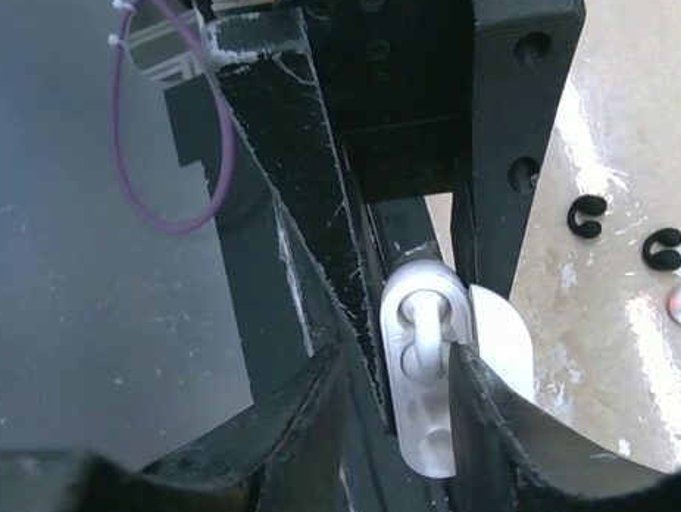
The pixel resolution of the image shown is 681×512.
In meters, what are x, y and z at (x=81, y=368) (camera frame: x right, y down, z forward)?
(-0.192, 0.084, 0.448)

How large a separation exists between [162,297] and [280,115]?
337 mm

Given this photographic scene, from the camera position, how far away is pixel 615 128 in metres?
0.357

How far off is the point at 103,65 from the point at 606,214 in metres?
0.404

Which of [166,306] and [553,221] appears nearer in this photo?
[553,221]

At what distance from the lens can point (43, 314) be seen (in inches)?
18.44

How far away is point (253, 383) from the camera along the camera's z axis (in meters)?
0.400

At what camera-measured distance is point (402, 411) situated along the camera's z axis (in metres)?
0.158

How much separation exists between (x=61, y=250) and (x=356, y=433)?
276 mm

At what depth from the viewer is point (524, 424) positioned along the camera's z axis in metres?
0.086

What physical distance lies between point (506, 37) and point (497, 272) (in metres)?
0.062

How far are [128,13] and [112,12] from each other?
20 millimetres

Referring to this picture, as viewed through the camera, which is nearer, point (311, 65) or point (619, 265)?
point (311, 65)

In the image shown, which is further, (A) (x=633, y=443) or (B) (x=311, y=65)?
(A) (x=633, y=443)

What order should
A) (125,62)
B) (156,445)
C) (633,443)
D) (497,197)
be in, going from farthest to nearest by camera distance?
1. (125,62)
2. (156,445)
3. (633,443)
4. (497,197)

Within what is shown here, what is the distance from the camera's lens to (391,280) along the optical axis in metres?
0.155

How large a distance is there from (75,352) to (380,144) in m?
0.369

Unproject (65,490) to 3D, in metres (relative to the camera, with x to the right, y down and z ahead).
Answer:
(-0.016, 0.013, 0.034)

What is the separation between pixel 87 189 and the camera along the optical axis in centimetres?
47.6

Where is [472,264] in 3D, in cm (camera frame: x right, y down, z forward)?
(3.5, 0.2, 15.1)

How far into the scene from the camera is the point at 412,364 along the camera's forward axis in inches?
5.95

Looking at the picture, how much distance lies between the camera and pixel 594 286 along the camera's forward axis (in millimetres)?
344

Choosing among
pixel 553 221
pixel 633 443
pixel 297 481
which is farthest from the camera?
pixel 553 221
